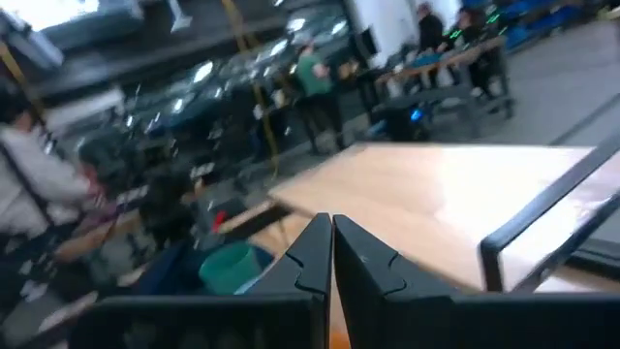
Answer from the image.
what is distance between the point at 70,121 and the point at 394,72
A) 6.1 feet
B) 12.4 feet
B)
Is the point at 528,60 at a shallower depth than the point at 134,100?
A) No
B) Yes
A)
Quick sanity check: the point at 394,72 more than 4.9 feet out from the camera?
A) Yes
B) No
A)
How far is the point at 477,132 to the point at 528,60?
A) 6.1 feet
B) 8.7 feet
B)
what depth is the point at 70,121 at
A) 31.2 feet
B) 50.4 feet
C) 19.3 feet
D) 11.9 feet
D)
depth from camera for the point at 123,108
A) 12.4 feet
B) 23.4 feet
A)
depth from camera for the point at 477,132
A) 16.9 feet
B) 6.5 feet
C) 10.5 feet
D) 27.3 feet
C)
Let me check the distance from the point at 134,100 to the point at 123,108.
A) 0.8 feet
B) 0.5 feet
B)
